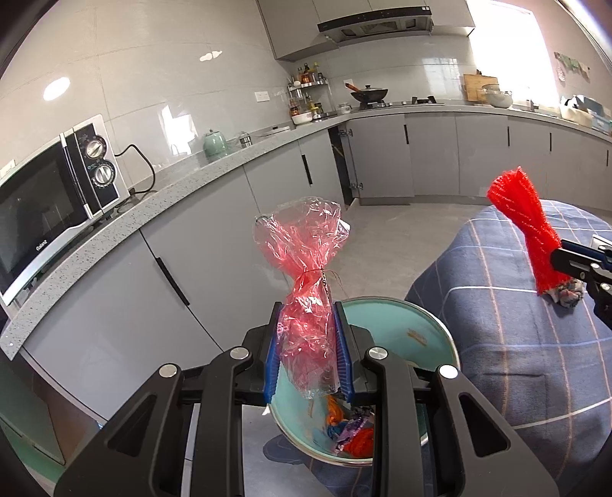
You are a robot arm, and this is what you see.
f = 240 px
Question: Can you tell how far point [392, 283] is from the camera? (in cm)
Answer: Approximately 114.5 centimeters

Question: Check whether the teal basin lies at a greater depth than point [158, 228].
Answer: No

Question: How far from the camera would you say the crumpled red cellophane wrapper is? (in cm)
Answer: Approximately 13.6 centimeters

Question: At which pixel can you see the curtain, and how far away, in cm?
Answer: Curtain not visible

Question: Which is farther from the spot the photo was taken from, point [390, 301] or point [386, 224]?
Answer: Point [386, 224]

